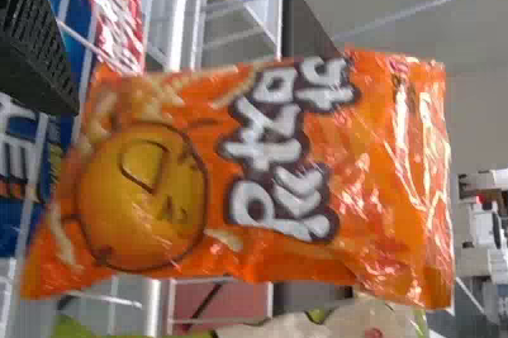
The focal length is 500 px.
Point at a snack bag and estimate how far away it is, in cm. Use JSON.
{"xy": [286, 169], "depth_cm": 24.6}
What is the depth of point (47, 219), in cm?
27.2
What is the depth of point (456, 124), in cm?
167.0
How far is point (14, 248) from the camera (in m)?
0.330
